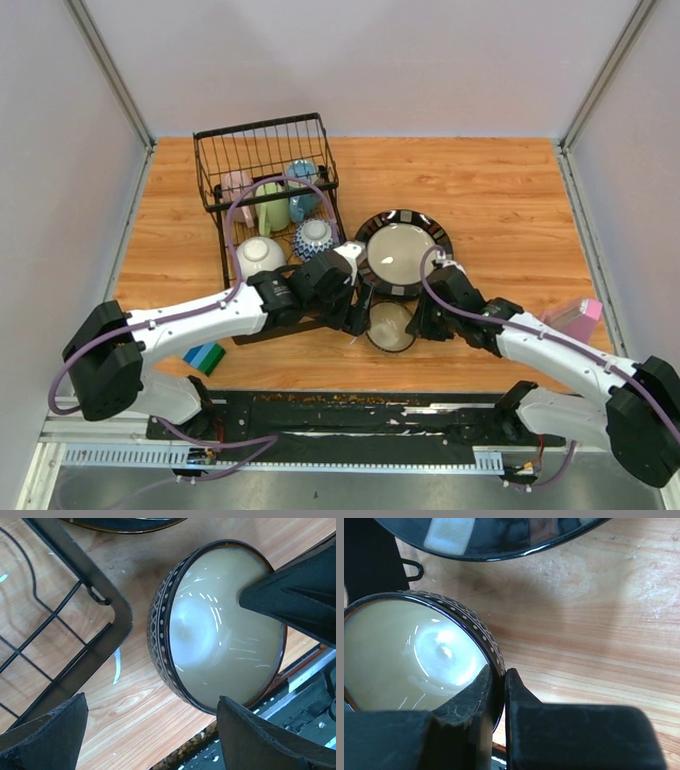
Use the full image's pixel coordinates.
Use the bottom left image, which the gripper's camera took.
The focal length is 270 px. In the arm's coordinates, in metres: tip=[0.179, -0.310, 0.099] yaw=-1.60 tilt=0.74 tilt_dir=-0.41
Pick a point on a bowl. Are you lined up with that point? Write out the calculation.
Bowl: at (215, 626)
Going straight down, the gripper lands at: (117, 667)
Gap right in the image: about 0.074 m
Gap up in the image: about 0.037 m
Image right, in the arm's axes = (cos(yaw), sin(yaw)) = (cos(-1.60), sin(-1.60)) = (-0.029, -1.000)
Image up, in the arm's axes = (-sin(yaw), cos(yaw)) = (1.000, -0.029)
Move = gap right * image right + gap up * image up = 0.074 * (-0.029, -1.000) + 0.037 * (1.000, -0.029) = (0.035, -0.075) m
New position = tip + move = (0.179, -0.310) + (0.035, -0.075) = (0.214, -0.385) m
Length of the move = sqrt(0.035^2 + (-0.075)^2) = 0.083 m
Lined up (within 0.02 m)? 0.083 >= 0.02, so no
